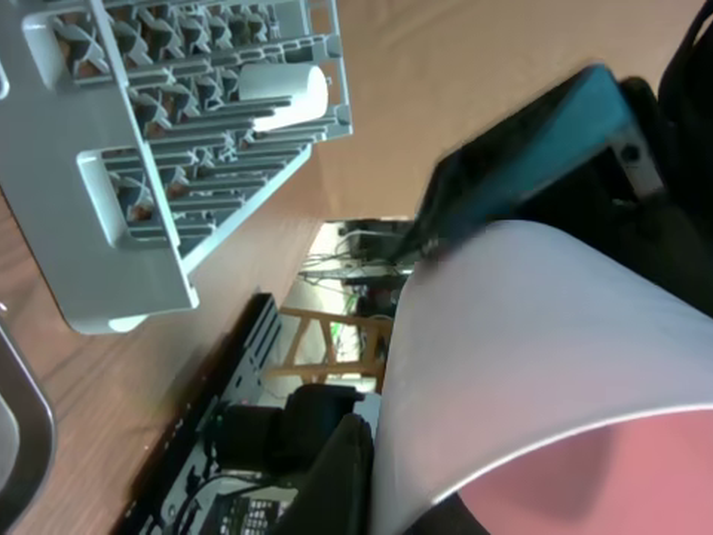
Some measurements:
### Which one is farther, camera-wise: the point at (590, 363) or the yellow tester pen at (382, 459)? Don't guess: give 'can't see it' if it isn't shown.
can't see it

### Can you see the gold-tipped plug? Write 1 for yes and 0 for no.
0

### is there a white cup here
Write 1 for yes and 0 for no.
1

